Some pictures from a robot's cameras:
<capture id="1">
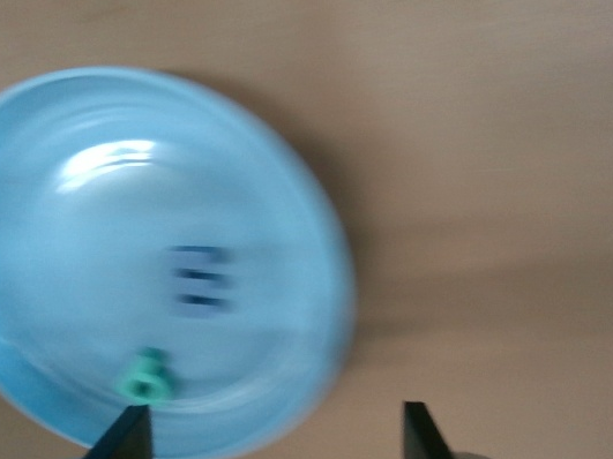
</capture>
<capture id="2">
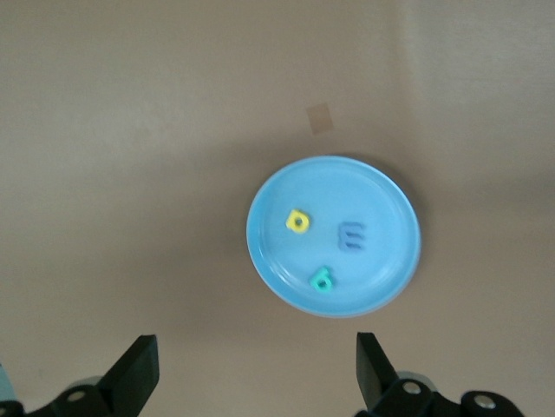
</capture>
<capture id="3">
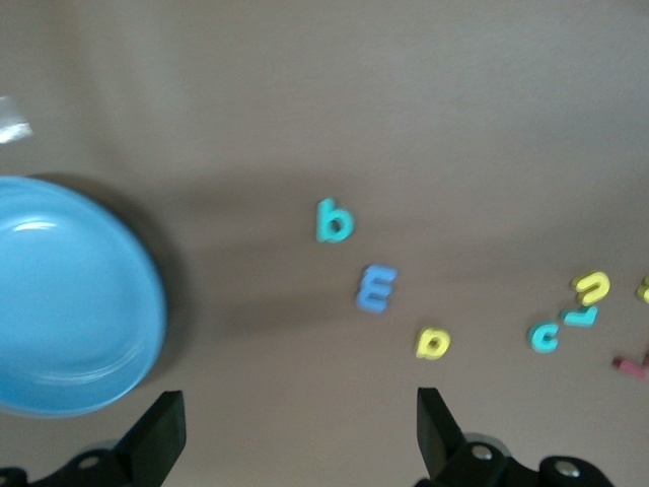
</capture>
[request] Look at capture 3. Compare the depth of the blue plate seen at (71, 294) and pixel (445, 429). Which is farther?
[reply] The blue plate seen at (71, 294).
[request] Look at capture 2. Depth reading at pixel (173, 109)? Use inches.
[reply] 15.9 inches.
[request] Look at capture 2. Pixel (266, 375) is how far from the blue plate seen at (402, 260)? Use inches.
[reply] 10.9 inches.
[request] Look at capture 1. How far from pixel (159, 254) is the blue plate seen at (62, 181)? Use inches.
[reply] 2.2 inches.
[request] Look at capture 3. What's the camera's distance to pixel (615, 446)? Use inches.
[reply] 14.7 inches.
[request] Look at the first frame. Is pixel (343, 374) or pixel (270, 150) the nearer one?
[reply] Pixel (270, 150).
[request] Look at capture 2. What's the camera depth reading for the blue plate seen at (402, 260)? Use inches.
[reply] 15.2 inches.
